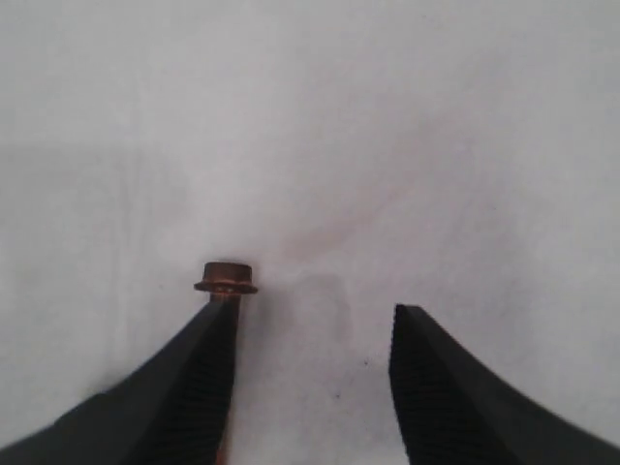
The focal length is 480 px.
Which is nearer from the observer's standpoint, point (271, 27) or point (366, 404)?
point (366, 404)

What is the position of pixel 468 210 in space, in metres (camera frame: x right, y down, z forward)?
(0.053, 0.000, 0.161)

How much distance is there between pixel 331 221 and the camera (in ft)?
0.526

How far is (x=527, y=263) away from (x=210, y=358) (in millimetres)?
111

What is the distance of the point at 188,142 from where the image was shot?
166 millimetres

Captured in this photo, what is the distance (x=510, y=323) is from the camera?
0.154 meters

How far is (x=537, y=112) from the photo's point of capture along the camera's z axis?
16.7 cm

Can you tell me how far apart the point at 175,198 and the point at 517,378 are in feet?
0.408

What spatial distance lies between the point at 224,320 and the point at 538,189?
115 mm

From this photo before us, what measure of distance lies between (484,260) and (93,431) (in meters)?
0.127

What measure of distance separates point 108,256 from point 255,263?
0.159 ft

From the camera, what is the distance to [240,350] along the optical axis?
15.2cm

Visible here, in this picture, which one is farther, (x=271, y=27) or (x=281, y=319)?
(x=271, y=27)

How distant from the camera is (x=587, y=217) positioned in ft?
0.525

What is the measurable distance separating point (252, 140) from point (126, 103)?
4.6 cm

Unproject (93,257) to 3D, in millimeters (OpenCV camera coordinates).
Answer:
(-71, 15, 158)

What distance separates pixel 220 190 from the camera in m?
0.163

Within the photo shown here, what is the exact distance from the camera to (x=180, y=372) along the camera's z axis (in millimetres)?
83

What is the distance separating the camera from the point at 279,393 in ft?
0.491

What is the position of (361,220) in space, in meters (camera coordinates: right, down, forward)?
(0.017, 0.003, 0.160)
